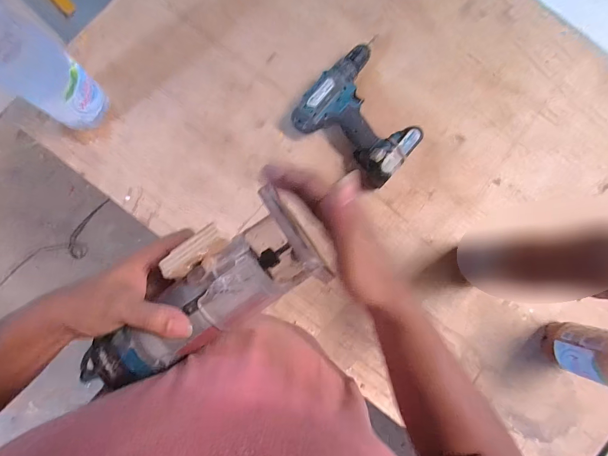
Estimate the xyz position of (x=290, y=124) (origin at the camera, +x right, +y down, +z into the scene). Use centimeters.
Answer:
(-2.5, -18.7, 58.2)

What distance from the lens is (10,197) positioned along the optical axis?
1.316 m

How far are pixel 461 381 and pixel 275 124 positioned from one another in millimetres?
480

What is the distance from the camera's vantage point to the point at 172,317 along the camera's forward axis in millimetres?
270

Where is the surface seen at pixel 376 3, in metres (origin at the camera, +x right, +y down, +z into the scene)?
(0.145, -0.448, 0.641)

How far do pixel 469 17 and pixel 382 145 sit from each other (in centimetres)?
37.0

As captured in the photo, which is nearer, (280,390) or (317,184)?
(280,390)

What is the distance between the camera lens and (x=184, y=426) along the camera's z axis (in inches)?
7.70

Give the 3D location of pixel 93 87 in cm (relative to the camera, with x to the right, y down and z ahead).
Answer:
(-32.6, -21.7, 49.8)

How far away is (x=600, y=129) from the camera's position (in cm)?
65.2

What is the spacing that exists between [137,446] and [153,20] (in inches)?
26.20

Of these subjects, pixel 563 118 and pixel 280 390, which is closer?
pixel 280 390

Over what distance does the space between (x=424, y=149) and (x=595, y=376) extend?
44.3 cm

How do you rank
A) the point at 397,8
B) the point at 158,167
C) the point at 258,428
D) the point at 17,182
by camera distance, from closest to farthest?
the point at 258,428, the point at 158,167, the point at 397,8, the point at 17,182

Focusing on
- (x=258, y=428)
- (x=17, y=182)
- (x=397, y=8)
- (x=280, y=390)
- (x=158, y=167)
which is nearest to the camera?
(x=258, y=428)

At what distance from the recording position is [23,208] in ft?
4.314

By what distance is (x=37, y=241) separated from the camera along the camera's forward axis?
130.7cm

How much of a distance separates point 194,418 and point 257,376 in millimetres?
67

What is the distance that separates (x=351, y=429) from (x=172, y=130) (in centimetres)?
53.7

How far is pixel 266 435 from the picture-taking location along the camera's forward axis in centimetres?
20.0

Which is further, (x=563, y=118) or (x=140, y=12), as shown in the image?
(x=563, y=118)

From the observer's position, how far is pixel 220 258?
0.902 ft

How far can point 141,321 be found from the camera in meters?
0.265
